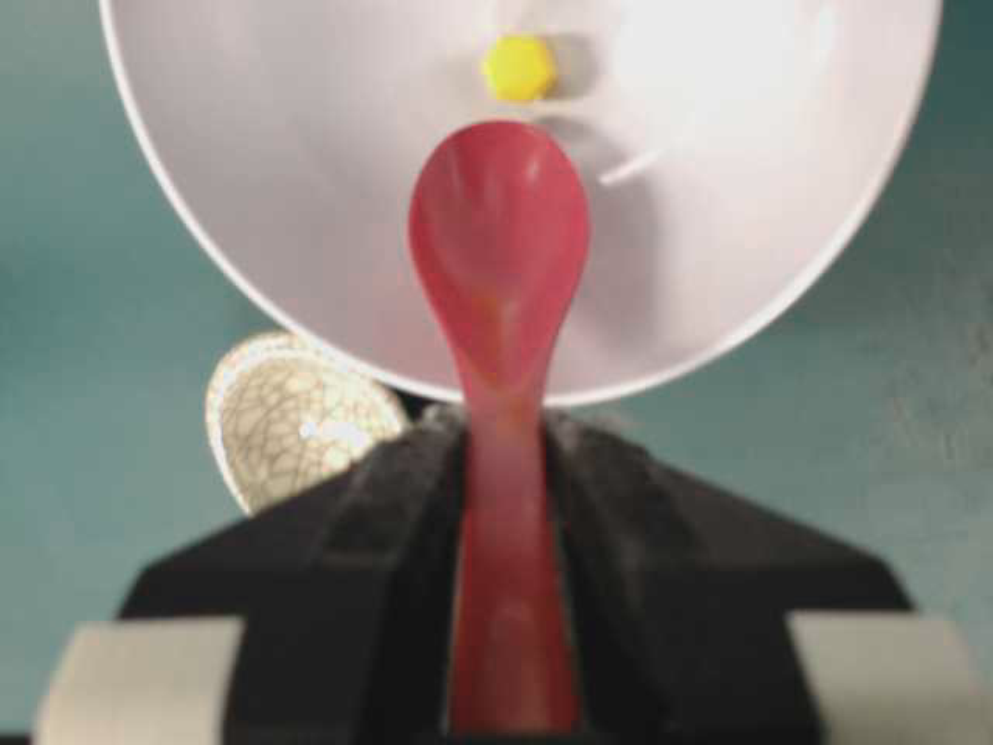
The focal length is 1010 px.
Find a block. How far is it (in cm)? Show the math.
Location: (518, 65)
Endpoints: (483, 69), (554, 69)
Apparent size = 554 - 483 = 71 px
Actual size ≈ 1.5 cm
Distance from the camera = focal length * actual size / apparent size = 1010 * 1.5 / 71 = 21.3 cm
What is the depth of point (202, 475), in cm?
33.4
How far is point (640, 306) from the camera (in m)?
0.20
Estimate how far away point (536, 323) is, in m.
0.17
